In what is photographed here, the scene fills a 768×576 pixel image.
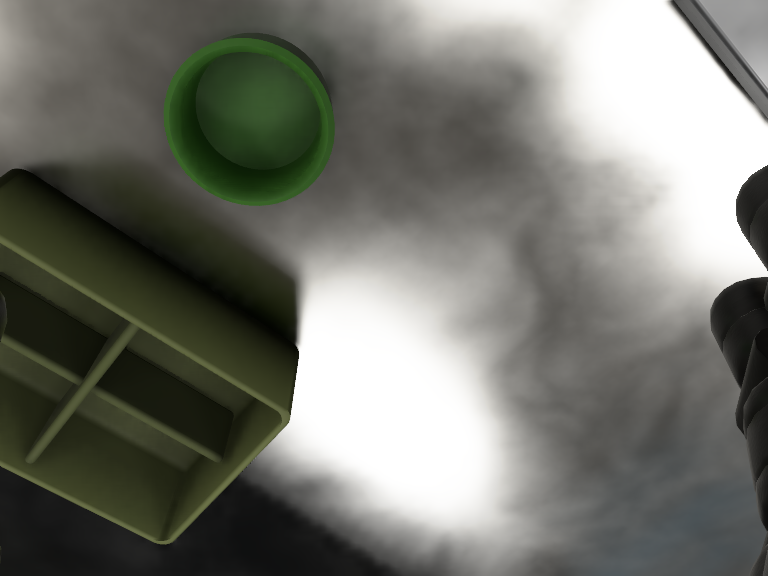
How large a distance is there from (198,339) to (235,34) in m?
0.11

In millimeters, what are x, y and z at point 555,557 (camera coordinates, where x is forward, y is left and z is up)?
(361, -89, -140)

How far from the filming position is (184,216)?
264mm

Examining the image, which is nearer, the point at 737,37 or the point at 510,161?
the point at 737,37

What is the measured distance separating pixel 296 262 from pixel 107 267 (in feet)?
0.23

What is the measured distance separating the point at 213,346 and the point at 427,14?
13.7 cm

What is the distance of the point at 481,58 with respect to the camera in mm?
238

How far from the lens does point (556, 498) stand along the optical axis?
0.34 metres

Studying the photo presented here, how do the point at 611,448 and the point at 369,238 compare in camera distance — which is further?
the point at 611,448

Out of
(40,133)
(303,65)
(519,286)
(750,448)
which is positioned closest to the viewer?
(750,448)

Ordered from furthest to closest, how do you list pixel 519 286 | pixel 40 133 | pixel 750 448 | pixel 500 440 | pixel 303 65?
1. pixel 500 440
2. pixel 519 286
3. pixel 40 133
4. pixel 303 65
5. pixel 750 448

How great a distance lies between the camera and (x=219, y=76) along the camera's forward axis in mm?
233

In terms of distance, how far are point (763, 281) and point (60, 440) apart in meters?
0.27

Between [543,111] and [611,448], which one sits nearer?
[543,111]

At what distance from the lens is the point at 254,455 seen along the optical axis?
10.36 inches

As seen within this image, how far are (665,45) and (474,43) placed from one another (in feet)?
0.21

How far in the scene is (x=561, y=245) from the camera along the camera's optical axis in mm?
274

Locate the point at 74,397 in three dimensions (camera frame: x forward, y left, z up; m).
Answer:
(0.253, 0.113, -0.040)

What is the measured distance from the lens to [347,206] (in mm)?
263

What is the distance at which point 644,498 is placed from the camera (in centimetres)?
34.2

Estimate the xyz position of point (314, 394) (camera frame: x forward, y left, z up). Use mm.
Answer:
(306, 31, -47)

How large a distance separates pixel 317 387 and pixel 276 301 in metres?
0.05

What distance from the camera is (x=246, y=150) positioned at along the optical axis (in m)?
0.25
